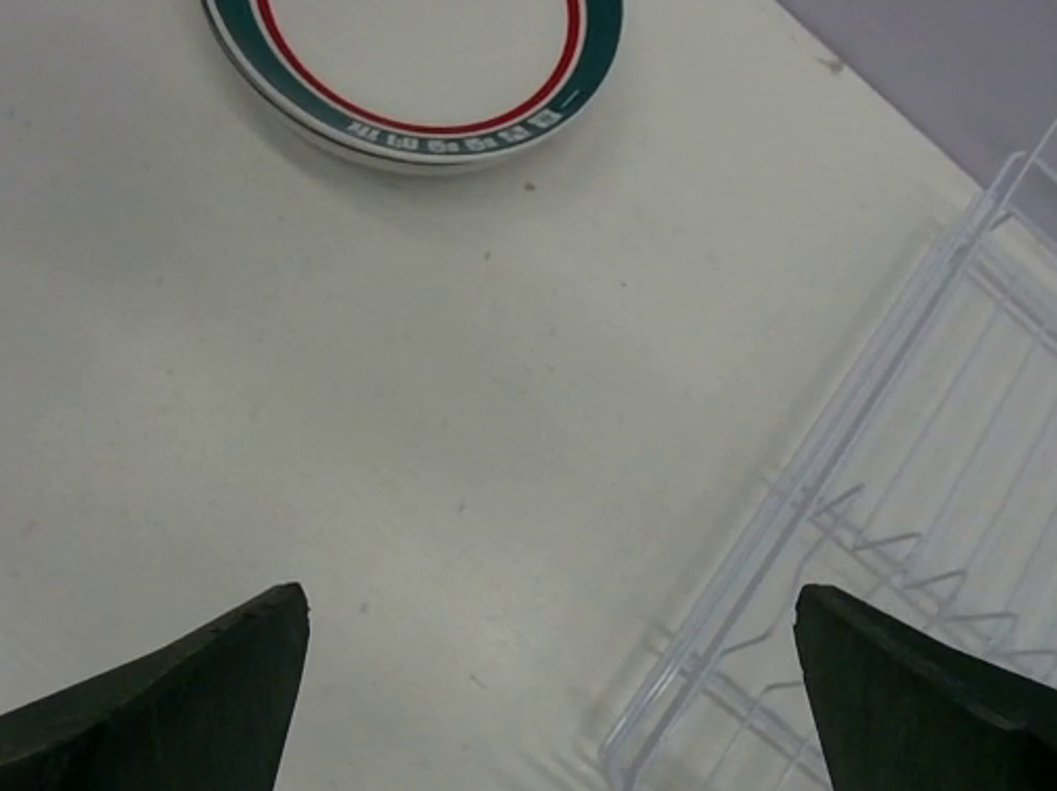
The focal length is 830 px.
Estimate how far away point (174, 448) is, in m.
0.362
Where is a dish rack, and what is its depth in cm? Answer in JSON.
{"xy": [1003, 478], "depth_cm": 47.4}
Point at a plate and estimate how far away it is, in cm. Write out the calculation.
Location: (405, 65)
Edges: (239, 68), (610, 68)
Span in pixels = 610 - 239 = 371 px
Real span ≈ 17.9 cm
Distance = focal length × real span / span in pixels = 830 × 17.9 / 371 = 40.0 cm
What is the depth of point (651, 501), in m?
0.416
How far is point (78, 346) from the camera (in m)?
0.358
